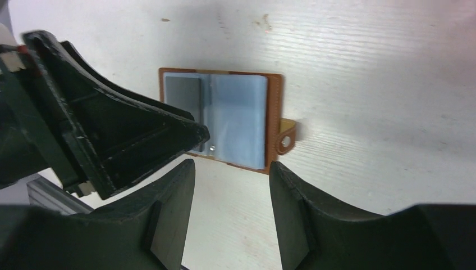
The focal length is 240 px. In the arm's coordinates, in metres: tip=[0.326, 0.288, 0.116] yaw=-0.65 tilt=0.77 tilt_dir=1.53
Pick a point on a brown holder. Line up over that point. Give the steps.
Brown holder: pixel (280, 126)
Where the gripper would land: (283, 130)
Error right in the image: about -0.006 m
Error up in the image: about 0.002 m
Image right, in the arm's axes = (cos(yaw), sin(yaw)) = (cos(-0.65), sin(-0.65)) = (0.796, -0.605)
Image up, in the arm's axes = (-sin(yaw), cos(yaw)) = (0.605, 0.796)
Move = error right * image right + error up * image up = -0.006 * (0.796, -0.605) + 0.002 * (0.605, 0.796) = (-0.004, 0.005) m
Target = tip + move = (0.326, 0.288) + (-0.004, 0.005) = (0.322, 0.293) m
Distance to move = sqrt((-0.004)^2 + 0.005^2) = 0.006 m
Lined up to begin with (within 0.02 m)? 0.006 < 0.02, so yes
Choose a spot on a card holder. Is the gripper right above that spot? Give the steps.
Card holder: pixel (230, 99)
Where the gripper would land: (283, 130)
Error right in the image: about -0.059 m
Error up in the image: about 0.025 m
Image right, in the arm's axes = (cos(yaw), sin(yaw)) = (cos(-0.65), sin(-0.65)) = (0.796, -0.605)
Image up, in the arm's axes = (-sin(yaw), cos(yaw)) = (0.605, 0.796)
Move = error right * image right + error up * image up = -0.059 * (0.796, -0.605) + 0.025 * (0.605, 0.796) = (-0.032, 0.056) m
Target = tip + move = (0.326, 0.288) + (-0.032, 0.056) = (0.294, 0.344) m
Distance to move = sqrt((-0.032)^2 + 0.056^2) = 0.064 m
Lined up (within 0.02 m)? 0.064 >= 0.02, so no
